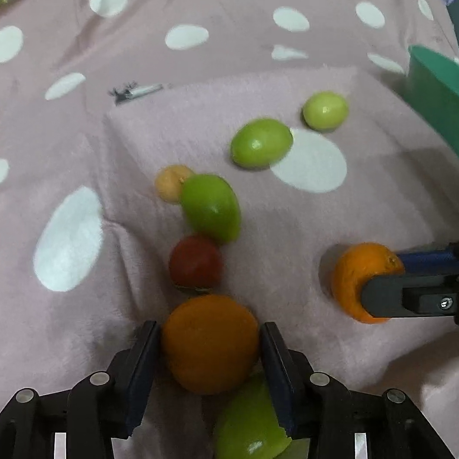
I need to know which is nearer the camera, the pink polka-dot cloth at pixel (0, 267) or the red fruit at pixel (195, 263).
[A] the red fruit [B] the pink polka-dot cloth
A
What's the green fruit at pixel (211, 207)'s width?
[A] 26.4 cm [B] 13.1 cm [C] 6.5 cm [D] 3.2 cm
D
If I drew a straight line from the green fruit at pixel (211, 207) to the small tan fruit at pixel (168, 183), how long would it be?
[A] 1.4 cm [B] 2.4 cm [C] 3.8 cm [D] 0.9 cm
C
please estimate depth for the small tan fruit at pixel (168, 183)
[A] 28.5 cm [B] 16.3 cm
B
camera to the green fruit at pixel (211, 207) distance pls
[A] 3.5 cm [B] 14.5 cm [C] 7.1 cm
B
Need the green fruit at pixel (211, 207)'s length.
[A] 4.6 cm [B] 2.3 cm
A
